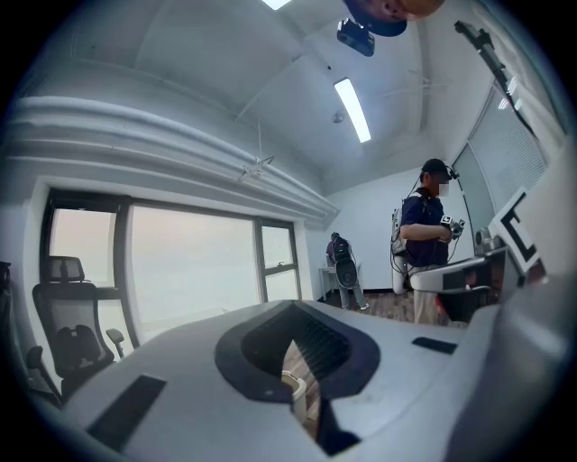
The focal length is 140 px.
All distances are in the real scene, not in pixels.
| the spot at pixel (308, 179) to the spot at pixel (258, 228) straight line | 1.80 meters. |
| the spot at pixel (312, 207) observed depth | 2.78 meters. |
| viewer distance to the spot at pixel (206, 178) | 1.28 meters. |
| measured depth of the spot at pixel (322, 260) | 3.08 meters. |
